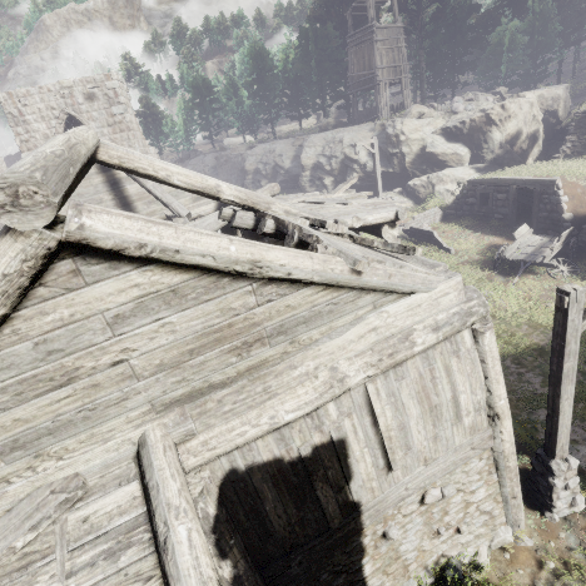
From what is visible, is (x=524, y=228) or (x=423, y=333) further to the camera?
(x=524, y=228)

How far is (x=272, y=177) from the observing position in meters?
39.9

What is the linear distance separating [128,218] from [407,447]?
509cm

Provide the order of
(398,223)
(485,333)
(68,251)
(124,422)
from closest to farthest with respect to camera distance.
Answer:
1. (68,251)
2. (124,422)
3. (485,333)
4. (398,223)

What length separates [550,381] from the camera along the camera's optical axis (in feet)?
24.0

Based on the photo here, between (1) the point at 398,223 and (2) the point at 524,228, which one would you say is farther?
(1) the point at 398,223

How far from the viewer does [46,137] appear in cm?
2170

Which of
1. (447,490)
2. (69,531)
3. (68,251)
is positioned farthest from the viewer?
(447,490)

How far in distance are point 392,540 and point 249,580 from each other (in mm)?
2649

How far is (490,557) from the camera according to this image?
7.43 m

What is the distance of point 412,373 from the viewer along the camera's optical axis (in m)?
5.76

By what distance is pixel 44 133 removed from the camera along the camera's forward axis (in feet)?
71.0

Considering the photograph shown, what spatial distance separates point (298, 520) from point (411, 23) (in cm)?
4248

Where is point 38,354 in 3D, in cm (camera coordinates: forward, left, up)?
(377, 241, -59)

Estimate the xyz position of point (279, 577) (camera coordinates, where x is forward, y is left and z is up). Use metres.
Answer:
(5.70, 0.19, -4.15)

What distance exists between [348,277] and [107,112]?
2206 centimetres

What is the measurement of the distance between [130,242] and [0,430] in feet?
7.62

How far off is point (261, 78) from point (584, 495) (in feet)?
175

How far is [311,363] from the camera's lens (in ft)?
16.6

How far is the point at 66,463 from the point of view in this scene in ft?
13.8

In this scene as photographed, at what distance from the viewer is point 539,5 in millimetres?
37066

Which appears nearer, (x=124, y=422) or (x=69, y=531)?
(x=69, y=531)

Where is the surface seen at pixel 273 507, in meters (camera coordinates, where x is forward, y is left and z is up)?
(5.42, 0.26, -2.96)
